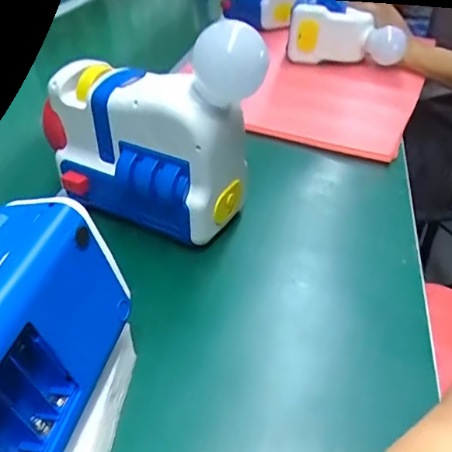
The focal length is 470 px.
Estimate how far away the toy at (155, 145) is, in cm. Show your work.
Opposite edges: (48, 82), (262, 82)
Actual size ≈ 20.1 cm
Size in pixels = 262 - 48 = 214 px
Depth = focal length · actual size / size in pixels = 470 · 20.1 / 214 = 44.1 cm
